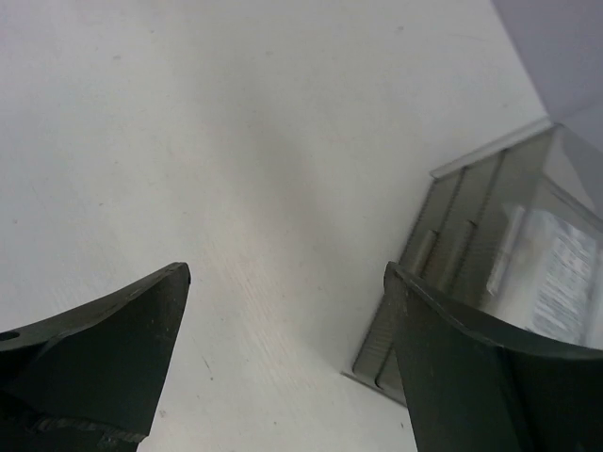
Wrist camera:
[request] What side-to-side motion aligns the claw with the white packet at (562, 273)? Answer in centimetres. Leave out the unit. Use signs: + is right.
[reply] 20.0
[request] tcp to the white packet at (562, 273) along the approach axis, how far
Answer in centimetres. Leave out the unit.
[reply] 6.8
